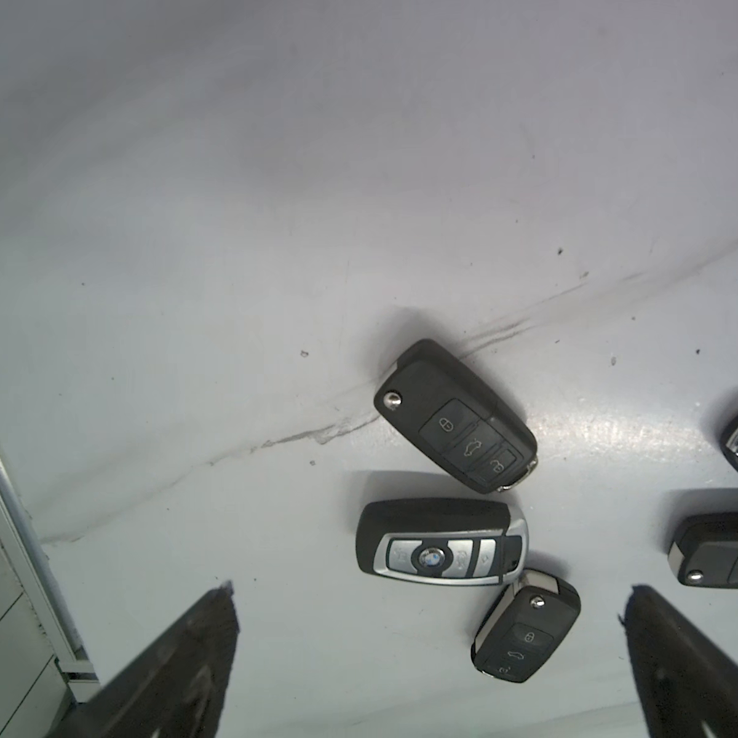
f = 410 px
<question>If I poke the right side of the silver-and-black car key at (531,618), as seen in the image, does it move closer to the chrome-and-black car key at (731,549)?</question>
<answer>no</answer>
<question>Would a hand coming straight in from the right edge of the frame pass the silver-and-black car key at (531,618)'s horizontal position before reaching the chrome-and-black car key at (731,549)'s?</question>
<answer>no</answer>
